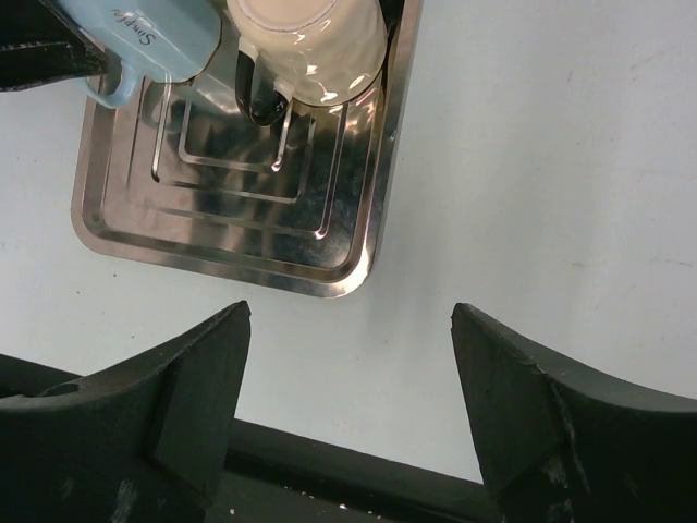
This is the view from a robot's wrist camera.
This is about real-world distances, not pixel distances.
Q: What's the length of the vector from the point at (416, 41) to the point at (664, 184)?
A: I'd say 7.6 inches.
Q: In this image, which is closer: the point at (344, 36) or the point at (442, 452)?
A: The point at (344, 36) is in front.
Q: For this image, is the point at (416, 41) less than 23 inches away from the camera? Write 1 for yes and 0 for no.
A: 1
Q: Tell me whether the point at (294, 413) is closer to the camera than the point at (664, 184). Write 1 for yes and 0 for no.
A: 0
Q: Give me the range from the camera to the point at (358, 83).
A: 11.7 inches.
